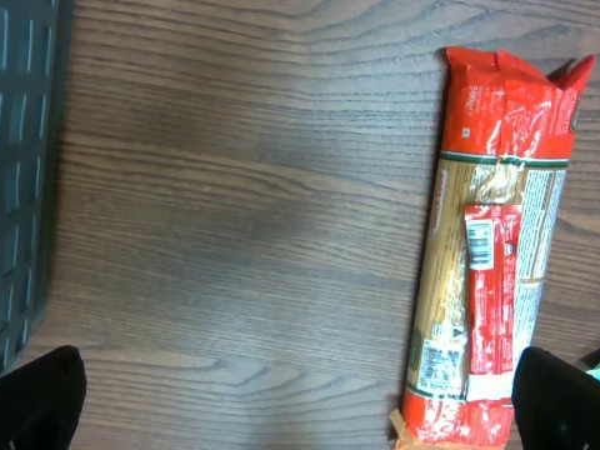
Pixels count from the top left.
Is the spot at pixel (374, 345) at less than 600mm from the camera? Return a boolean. True
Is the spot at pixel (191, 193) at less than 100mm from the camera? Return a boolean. False
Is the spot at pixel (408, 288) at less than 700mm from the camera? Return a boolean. True
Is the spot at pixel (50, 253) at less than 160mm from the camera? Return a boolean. False
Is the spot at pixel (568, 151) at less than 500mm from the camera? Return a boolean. True
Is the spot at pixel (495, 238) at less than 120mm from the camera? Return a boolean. False
